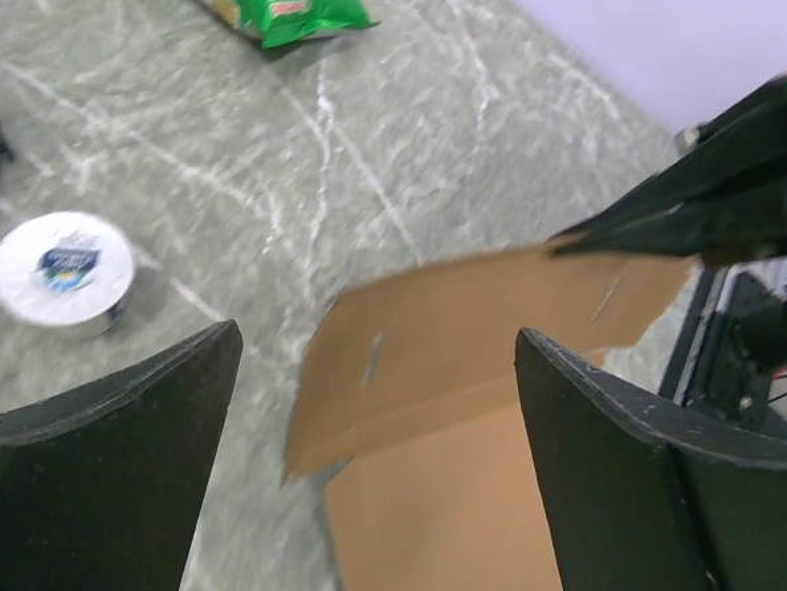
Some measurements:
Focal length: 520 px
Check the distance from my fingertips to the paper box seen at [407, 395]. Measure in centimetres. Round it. around 19 centimeters
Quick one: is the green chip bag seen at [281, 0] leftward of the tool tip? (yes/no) yes
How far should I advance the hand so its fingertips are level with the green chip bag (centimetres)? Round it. around 37 centimeters
